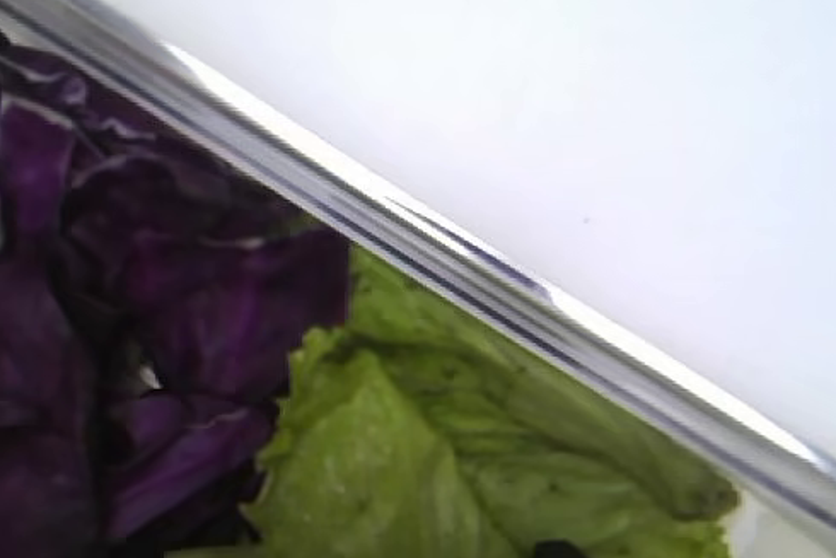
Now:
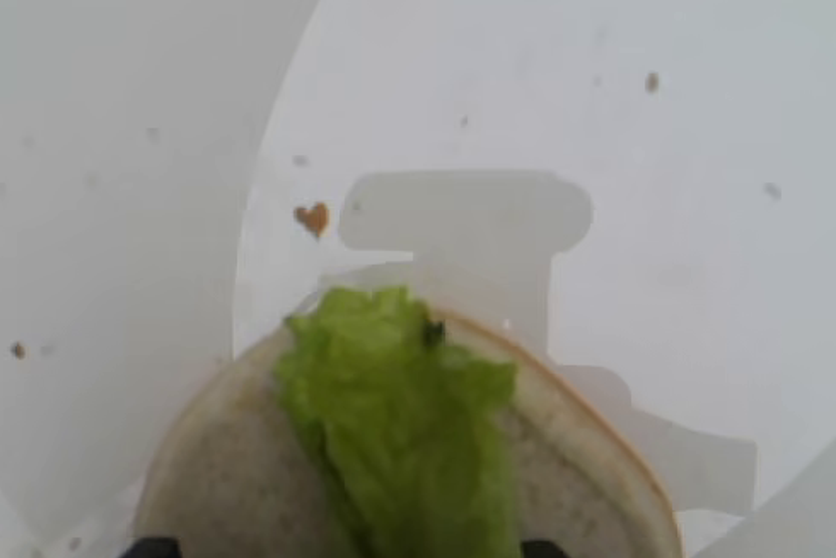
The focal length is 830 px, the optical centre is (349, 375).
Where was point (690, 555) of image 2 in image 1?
out of view
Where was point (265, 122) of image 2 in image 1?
out of view
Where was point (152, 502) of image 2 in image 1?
out of view
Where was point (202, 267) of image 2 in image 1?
out of view
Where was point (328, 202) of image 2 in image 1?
out of view
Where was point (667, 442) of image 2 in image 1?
out of view
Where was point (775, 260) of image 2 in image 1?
out of view
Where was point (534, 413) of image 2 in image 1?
out of view
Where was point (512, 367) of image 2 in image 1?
out of view
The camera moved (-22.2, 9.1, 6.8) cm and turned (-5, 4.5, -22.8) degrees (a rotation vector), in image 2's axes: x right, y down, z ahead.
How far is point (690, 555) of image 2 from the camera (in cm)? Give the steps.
In image 1: out of view, so can't triangulate
Depth ≈ 14.1 cm
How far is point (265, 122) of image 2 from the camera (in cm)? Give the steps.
In image 1: out of view, so can't triangulate
Depth ≈ 13.7 cm
